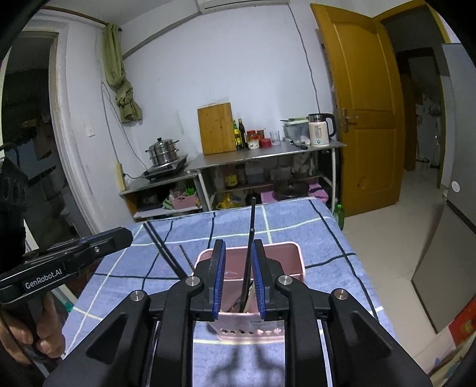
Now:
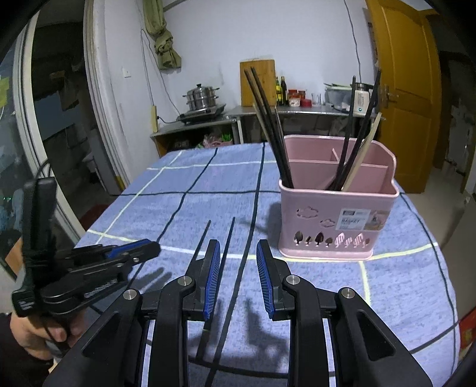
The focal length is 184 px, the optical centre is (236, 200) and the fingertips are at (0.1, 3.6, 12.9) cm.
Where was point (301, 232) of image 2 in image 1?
[224, 329]
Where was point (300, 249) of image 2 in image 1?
[230, 336]
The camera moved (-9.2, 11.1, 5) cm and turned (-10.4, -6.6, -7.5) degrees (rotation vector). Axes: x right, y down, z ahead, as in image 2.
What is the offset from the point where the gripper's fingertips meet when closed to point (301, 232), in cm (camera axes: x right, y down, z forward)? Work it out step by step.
In image 1: (224, 329)
Lens distortion: too large to triangulate
Depth by eye ≈ 21.3 cm
Right of the camera ≈ 8.0 cm
Down from the camera ≈ 3.8 cm
From the fingertips = (right, down, depth) − fingertips = (8.0, 3.8, 21.3) − (0.1, 3.6, 12.9) = (7.9, 0.2, 8.4) cm
Between the fingers? no
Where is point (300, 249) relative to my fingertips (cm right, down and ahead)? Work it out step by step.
In image 1: (230, 336)
Lens distortion: too large to triangulate
Depth by eye ≈ 23.0 cm
Right of the camera ≈ 8.7 cm
Down from the camera ≈ 6.6 cm
From the fingertips = (right, down, depth) − fingertips = (8.7, 6.6, 23.0) − (0.1, 3.6, 12.9) = (8.6, 3.0, 10.1) cm
Between the fingers? no
